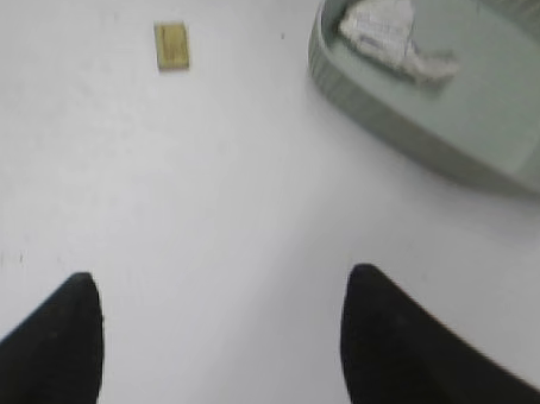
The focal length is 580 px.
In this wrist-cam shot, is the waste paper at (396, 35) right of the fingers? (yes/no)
Yes
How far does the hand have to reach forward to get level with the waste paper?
30.3 centimetres.
